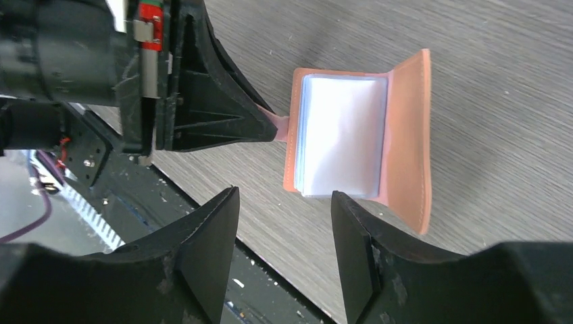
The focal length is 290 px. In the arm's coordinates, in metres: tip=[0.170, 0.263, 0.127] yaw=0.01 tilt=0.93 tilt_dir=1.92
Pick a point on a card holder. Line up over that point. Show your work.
Card holder: pixel (359, 133)
Going straight down, the gripper lands at: (328, 182)
Error right in the picture ≈ 0.021 m
Error up in the picture ≈ 0.038 m
Picture right, in the arm's axes = (cos(yaw), sin(yaw)) = (cos(0.01), sin(0.01)) = (1.000, 0.010)
Picture up, in the arm's axes = (-sin(yaw), cos(yaw)) = (-0.010, 1.000)
Move = error right · picture right + error up · picture up = 0.021 · (1.000, 0.010) + 0.038 · (-0.010, 1.000) = (0.021, 0.038) m
New position = tip + move = (0.170, 0.263) + (0.021, 0.038) = (0.191, 0.301) m
Distance to move = √(0.021² + 0.038²) = 0.043 m
Already lined up (within 0.02 m)? 0.043 ≥ 0.02, so no
